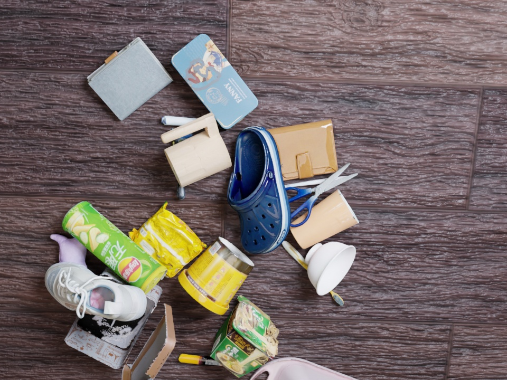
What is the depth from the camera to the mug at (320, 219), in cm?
96.5
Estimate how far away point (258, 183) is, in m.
0.878
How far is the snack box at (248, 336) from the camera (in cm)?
99.6
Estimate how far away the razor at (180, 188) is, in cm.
96.3
